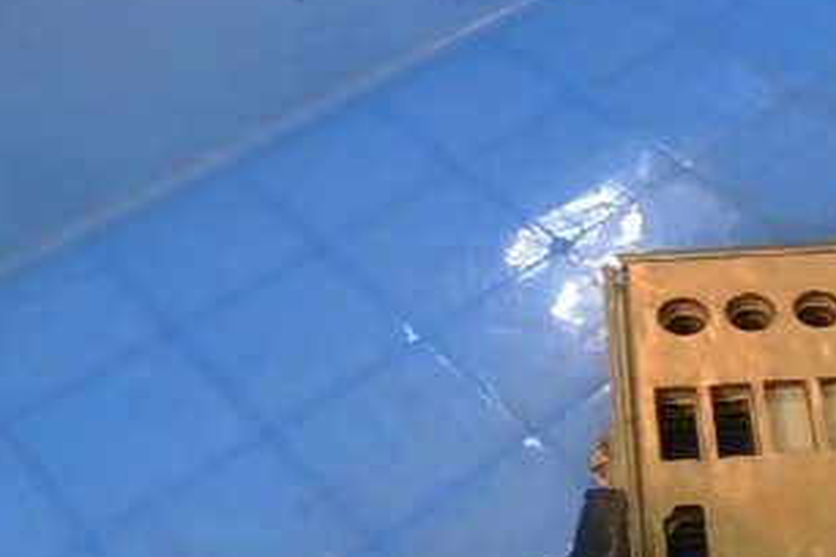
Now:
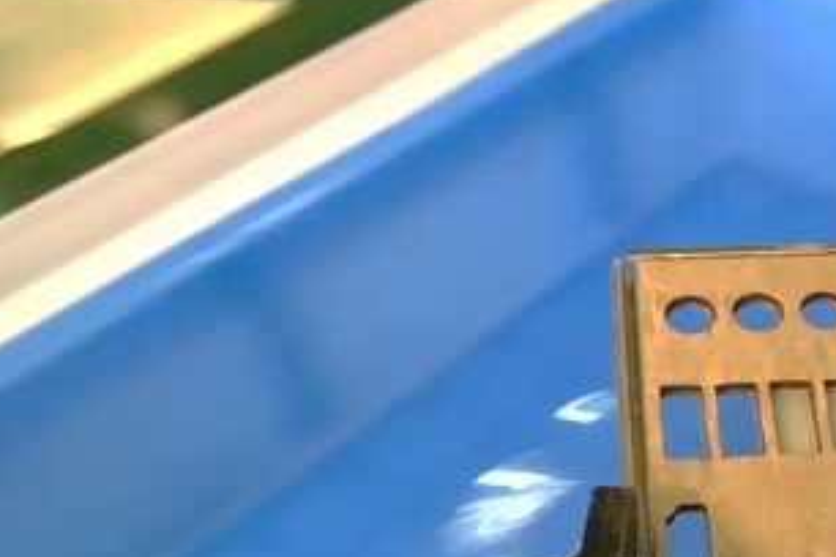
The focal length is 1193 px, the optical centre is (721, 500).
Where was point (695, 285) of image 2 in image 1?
moved
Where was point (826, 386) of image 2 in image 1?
moved
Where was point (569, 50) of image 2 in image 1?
out of view
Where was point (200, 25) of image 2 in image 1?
out of view
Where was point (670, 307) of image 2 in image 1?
moved
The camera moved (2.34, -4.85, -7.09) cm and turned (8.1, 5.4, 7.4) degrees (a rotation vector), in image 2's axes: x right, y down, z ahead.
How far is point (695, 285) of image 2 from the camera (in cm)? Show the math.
In image 1: it moved, so can't triangulate
Depth by eye ≈ 19.8 cm
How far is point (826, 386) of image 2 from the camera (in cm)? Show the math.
In image 1: it moved, so can't triangulate
Depth by eye ≈ 18.7 cm
